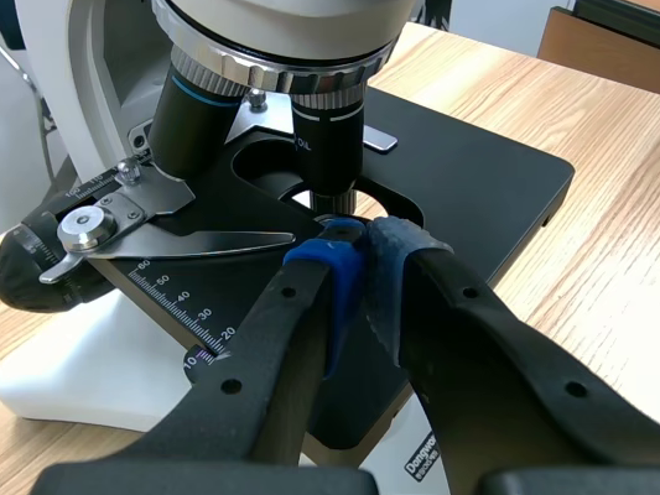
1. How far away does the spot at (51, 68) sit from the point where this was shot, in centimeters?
Approx. 17.3 centimeters.
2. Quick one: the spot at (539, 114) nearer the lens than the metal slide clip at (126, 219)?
No.
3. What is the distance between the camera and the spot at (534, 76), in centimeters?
Approx. 59.3 centimeters.
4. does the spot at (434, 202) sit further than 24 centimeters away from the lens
No.
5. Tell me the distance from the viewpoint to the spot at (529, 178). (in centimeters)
Approx. 17.3 centimeters.
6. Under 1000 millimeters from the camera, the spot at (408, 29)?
Yes.
